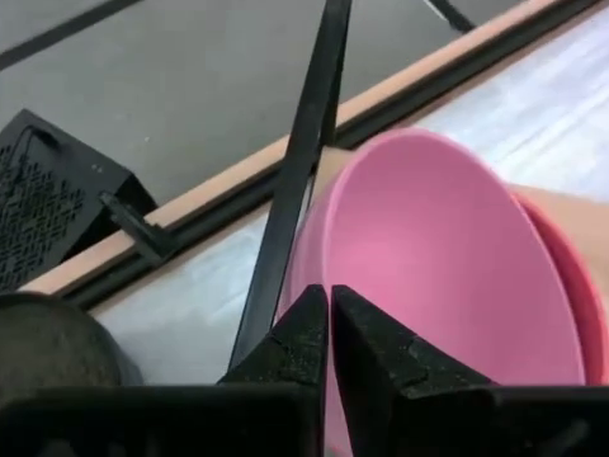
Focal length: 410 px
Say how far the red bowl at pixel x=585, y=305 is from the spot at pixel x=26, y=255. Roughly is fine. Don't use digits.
sixty centimetres
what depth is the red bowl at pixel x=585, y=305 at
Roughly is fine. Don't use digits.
twenty centimetres
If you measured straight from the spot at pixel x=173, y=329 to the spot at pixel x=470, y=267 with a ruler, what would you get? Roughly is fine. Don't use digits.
twenty-two centimetres
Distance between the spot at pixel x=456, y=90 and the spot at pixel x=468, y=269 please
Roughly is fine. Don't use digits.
twenty-five centimetres
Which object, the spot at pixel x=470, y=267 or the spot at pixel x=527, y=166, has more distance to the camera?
the spot at pixel x=527, y=166
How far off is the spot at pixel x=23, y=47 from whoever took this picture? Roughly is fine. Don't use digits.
one hundred fifty-two centimetres
